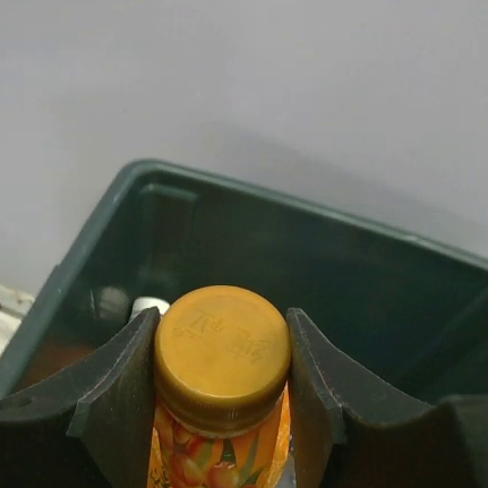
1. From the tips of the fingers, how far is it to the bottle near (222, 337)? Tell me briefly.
0.025 m, roughly.
